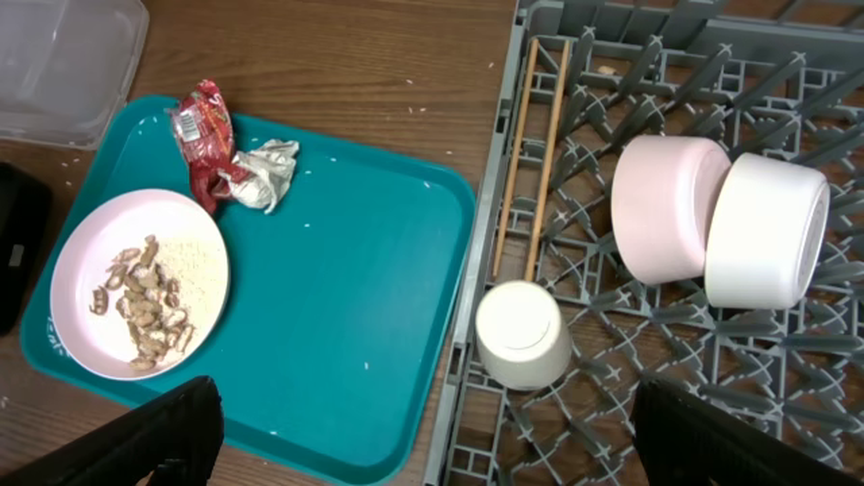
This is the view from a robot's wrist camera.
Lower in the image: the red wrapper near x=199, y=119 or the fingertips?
the fingertips
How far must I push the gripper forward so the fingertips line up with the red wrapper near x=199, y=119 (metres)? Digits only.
0.382
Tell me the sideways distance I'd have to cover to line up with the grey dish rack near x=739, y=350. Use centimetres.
right: 25.9
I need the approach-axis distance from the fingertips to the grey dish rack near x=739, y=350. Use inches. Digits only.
8.8
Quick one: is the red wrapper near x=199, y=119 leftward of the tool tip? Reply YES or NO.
YES
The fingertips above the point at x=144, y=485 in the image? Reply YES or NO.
YES
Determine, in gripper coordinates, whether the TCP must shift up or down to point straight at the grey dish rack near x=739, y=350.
down
